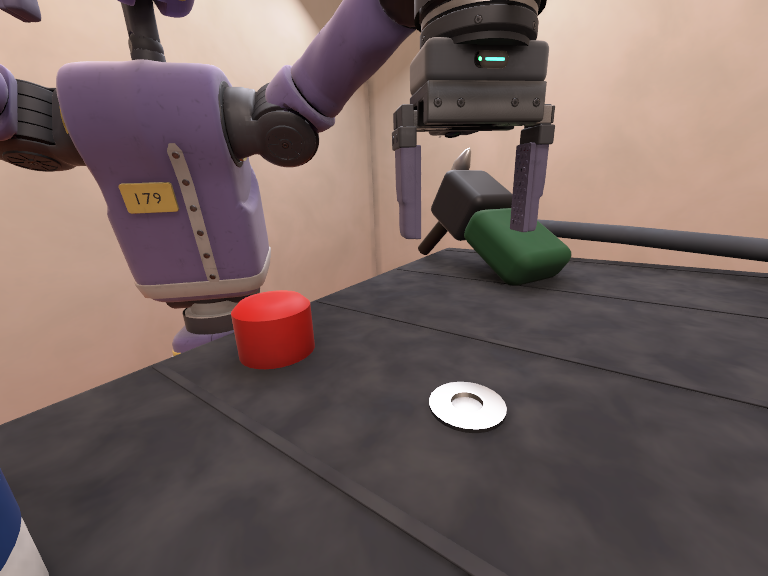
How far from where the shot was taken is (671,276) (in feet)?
1.656

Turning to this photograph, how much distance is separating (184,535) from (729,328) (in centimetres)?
47.6

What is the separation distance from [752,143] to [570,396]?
1.662 metres

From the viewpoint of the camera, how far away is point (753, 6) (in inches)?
44.34

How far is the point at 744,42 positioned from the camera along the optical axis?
45.57 inches

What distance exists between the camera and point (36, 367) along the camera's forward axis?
101.1cm

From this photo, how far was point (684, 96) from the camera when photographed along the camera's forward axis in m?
1.275

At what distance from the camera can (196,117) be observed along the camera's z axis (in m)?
0.411

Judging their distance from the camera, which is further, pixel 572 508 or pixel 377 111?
pixel 377 111

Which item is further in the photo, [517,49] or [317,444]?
[317,444]

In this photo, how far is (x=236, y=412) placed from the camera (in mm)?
231

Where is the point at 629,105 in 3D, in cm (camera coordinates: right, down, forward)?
(101.5, -75.4, 137.2)

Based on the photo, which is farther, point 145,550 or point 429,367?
point 429,367

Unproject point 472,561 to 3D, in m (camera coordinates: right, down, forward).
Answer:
(0.036, 0.111, 0.135)

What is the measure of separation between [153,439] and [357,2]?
0.445 meters

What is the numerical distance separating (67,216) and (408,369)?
1271 millimetres

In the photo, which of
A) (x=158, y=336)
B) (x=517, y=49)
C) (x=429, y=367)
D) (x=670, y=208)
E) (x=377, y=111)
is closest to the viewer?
(x=517, y=49)

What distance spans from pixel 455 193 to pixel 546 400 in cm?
39.2

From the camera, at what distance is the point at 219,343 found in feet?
1.119

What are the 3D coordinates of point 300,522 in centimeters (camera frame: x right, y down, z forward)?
(-3.9, 11.0, 15.5)

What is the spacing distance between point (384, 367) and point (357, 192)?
193.9 centimetres

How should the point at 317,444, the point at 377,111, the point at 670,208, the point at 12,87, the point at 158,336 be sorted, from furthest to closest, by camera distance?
the point at 377,111, the point at 670,208, the point at 158,336, the point at 12,87, the point at 317,444

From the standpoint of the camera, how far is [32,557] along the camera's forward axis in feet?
0.410
